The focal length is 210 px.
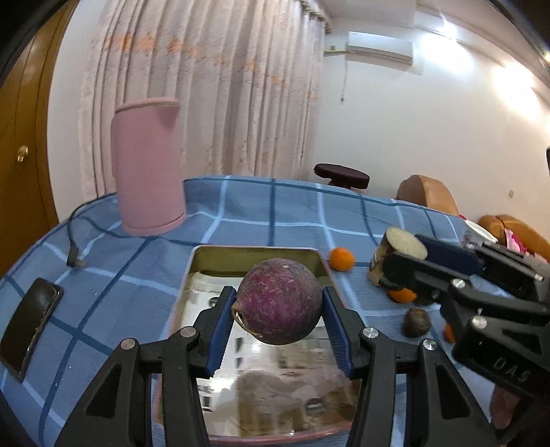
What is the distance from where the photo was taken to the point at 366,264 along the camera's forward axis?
32.2 centimetres

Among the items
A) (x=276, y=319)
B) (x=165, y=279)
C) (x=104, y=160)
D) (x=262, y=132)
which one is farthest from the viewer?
(x=262, y=132)

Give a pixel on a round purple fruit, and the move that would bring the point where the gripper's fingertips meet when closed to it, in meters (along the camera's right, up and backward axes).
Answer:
(280, 305), offset (0.002, 0.002, 0.034)

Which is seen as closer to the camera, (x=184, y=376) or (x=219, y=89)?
(x=184, y=376)

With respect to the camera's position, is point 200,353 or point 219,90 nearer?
point 200,353

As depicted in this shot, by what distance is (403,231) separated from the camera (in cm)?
12.4

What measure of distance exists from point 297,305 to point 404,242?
0.258 feet

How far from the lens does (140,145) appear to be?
0.25m

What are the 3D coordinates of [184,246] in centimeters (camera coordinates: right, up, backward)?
(-14.2, -1.4, -30.3)

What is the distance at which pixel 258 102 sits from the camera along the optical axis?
4.379ft

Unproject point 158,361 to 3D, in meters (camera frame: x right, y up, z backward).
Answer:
(-0.045, -0.048, -0.061)

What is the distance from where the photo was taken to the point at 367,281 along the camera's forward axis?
0.937 ft

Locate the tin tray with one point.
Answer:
(254, 252)

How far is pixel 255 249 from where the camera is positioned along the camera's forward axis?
0.824 feet

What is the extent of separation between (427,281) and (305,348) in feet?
0.45

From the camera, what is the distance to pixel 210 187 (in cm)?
43.0

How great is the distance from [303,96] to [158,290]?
2.35 metres

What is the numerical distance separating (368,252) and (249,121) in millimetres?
1414

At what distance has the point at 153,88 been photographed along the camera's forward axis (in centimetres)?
69.3
